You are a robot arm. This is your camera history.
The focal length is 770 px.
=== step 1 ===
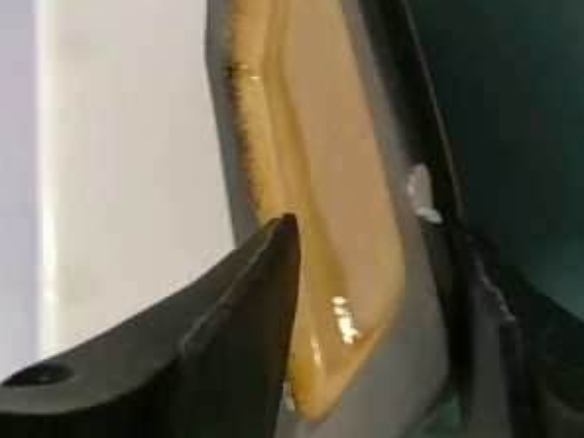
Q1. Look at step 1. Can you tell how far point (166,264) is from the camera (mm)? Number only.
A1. 386

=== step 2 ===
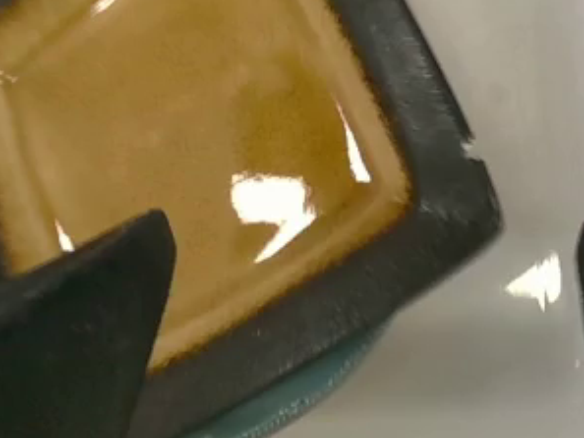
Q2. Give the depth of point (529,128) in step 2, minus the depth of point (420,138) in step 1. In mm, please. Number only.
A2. 166

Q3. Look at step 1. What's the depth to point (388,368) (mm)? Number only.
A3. 141

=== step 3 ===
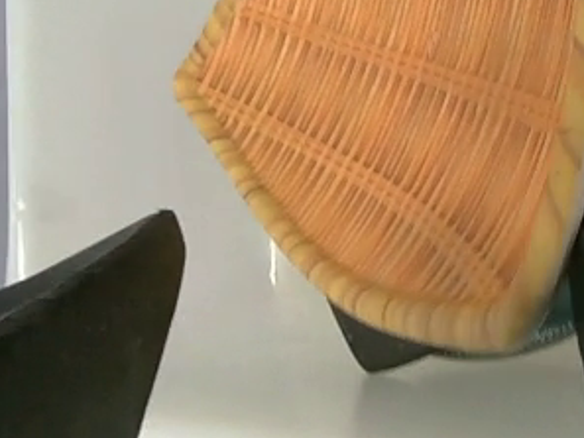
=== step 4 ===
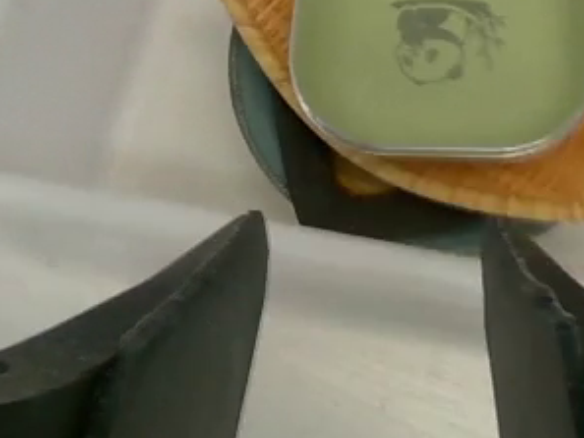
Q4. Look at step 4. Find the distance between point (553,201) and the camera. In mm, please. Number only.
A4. 335

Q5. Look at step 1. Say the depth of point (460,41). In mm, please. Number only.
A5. 204

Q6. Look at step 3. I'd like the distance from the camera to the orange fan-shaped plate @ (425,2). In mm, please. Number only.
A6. 215

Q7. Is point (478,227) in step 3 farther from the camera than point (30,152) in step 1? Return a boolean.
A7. false

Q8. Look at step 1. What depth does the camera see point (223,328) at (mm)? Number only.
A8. 93

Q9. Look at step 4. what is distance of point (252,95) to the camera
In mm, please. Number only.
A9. 404

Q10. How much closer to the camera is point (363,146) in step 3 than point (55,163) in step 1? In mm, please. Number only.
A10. 137

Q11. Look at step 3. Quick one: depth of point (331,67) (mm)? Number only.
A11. 250

